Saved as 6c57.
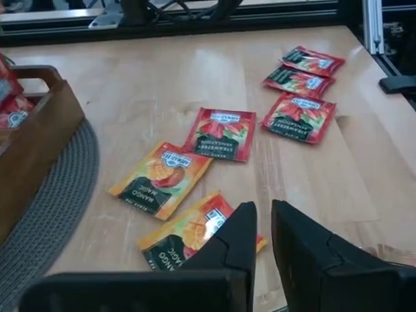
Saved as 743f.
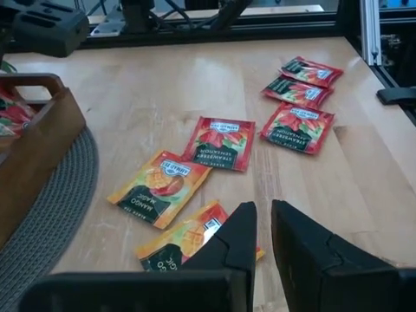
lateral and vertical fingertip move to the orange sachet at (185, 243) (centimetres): 5 left; 8 down
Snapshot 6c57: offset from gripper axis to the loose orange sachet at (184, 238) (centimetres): 5 left; 7 down
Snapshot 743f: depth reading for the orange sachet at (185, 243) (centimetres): 21
